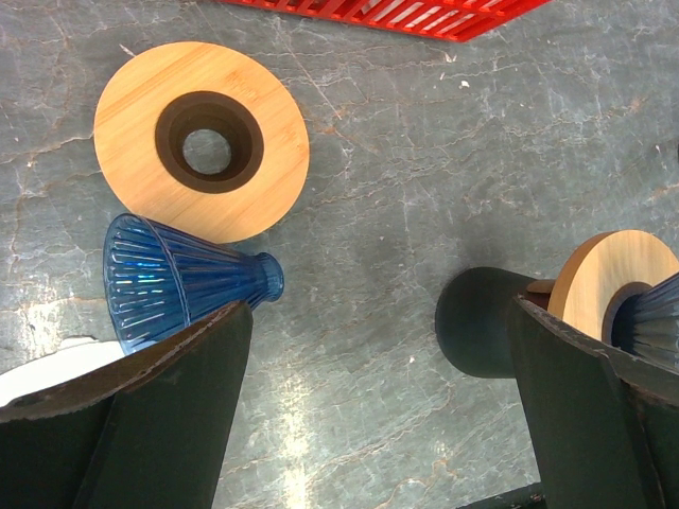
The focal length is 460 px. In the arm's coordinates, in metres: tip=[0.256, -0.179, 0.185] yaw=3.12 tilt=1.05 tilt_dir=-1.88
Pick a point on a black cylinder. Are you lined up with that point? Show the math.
Black cylinder: at (475, 302)
Where the gripper would land if lowered vertically: (263, 306)
Offset right in the image ≈ 0.145 m
Offset up in the image ≈ 0.003 m
Image right, in the arm's axes = (cos(yaw), sin(yaw)) = (cos(3.12), sin(3.12)) = (-1.000, 0.022)
Image up, in the arm's axes = (-sin(yaw), cos(yaw)) = (-0.022, -1.000)
Move = offset right * image right + offset up * image up = 0.145 * (-1.000, 0.022) + 0.003 * (-0.022, -1.000) = (-0.145, 0.000) m
New position = tip + move = (0.256, -0.179) + (-0.145, 0.000) = (0.111, -0.179) m
Length of the move = sqrt((-0.145)^2 + 0.000^2) = 0.145 m
Lined up (within 0.02 m)? 0.145 >= 0.02, so no
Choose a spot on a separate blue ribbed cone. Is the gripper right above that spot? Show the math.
Separate blue ribbed cone: at (173, 276)
Where the gripper would land if lowered vertically: (263, 306)
Offset right in the image ≈ -0.057 m
Offset up in the image ≈ 0.016 m
Image right, in the arm's axes = (cos(yaw), sin(yaw)) = (cos(3.12), sin(3.12)) = (-1.000, 0.022)
Image up, in the arm's axes = (-sin(yaw), cos(yaw)) = (-0.022, -1.000)
Move = offset right * image right + offset up * image up = -0.057 * (-1.000, 0.022) + 0.016 * (-0.022, -1.000) = (0.057, -0.017) m
New position = tip + move = (0.256, -0.179) + (0.057, -0.017) = (0.313, -0.196) m
Length of the move = sqrt(0.057^2 + (-0.017)^2) = 0.059 m
Lined up (within 0.02 m)? 0.059 >= 0.02, so no
